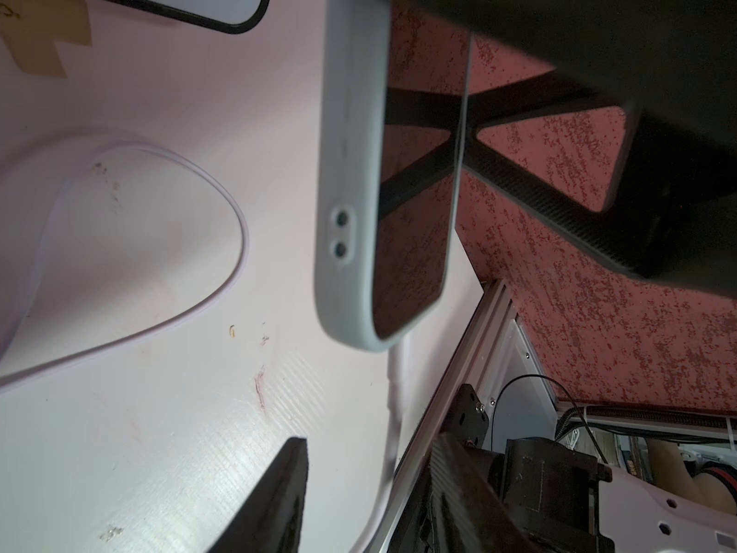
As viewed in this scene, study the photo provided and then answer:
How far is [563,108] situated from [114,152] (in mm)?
243

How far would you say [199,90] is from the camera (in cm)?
23.8

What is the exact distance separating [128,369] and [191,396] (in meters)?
0.039

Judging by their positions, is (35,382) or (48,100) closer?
(35,382)

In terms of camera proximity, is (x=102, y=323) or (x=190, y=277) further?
(x=190, y=277)

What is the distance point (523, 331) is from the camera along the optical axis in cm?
56.7

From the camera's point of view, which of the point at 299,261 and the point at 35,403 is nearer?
the point at 35,403

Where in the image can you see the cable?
(393, 383)

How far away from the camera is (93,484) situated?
165 mm

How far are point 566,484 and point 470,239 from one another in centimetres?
37.1

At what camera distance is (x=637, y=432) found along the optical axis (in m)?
0.519

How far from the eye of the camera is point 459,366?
41.2 cm

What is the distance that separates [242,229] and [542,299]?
488mm

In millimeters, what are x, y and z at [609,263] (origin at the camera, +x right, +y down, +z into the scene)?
(77, -4, 98)

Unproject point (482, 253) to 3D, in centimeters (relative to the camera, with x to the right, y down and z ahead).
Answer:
(19.9, -3.7, 54.2)

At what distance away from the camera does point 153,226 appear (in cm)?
20.3

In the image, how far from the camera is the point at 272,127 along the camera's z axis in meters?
0.277

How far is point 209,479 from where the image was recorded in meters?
0.201
